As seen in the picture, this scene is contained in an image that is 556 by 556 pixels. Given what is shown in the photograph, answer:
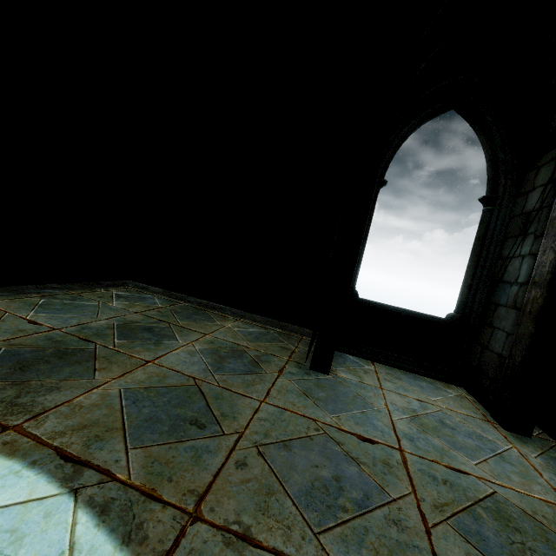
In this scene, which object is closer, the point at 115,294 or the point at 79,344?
the point at 79,344

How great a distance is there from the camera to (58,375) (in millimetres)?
2234

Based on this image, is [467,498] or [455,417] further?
[455,417]

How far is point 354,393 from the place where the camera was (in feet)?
10.3

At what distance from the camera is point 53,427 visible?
1.70 m

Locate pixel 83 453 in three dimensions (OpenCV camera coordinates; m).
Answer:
(-1.09, 0.99, 1.57)

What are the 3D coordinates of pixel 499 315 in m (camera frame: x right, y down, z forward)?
(2.95, 0.50, 3.71)

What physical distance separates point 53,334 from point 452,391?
5000 millimetres

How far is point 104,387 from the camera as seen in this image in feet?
7.25

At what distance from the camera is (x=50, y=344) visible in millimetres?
2703

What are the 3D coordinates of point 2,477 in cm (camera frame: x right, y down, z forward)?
(-133, 96, 134)

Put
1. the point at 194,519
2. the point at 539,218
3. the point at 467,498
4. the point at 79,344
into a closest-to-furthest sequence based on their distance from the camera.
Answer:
the point at 194,519 → the point at 467,498 → the point at 79,344 → the point at 539,218

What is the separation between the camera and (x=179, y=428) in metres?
1.94

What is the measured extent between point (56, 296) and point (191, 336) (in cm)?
223

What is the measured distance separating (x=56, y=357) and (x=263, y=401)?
191 cm

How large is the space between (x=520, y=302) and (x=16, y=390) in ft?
16.3

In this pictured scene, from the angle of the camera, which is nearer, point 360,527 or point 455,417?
point 360,527

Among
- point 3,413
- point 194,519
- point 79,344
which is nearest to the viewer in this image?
point 194,519

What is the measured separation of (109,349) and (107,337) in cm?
34

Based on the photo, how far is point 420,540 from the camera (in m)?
1.50

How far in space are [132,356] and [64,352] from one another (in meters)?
0.58

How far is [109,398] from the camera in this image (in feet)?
6.88

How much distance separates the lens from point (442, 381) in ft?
13.8
